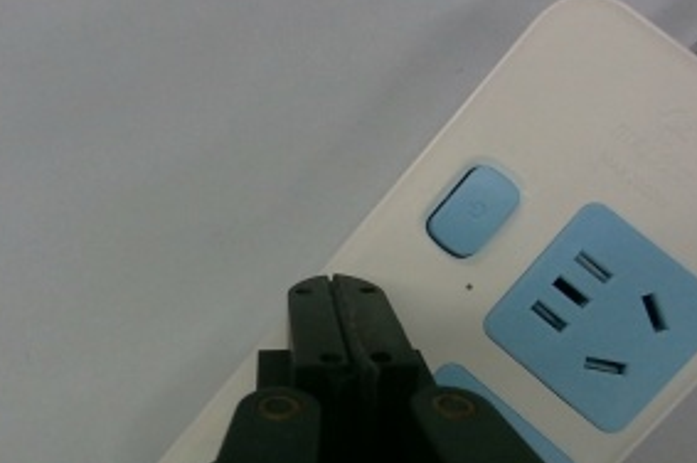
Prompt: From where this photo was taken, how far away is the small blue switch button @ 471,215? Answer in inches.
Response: 4.2

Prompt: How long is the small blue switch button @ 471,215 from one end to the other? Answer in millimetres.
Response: 18

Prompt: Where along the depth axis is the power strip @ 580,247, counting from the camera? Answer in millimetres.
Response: 104

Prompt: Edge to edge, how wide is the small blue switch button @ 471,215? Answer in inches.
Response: 0.4

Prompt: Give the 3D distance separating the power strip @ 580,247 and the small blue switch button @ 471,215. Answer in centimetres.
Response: 2.2

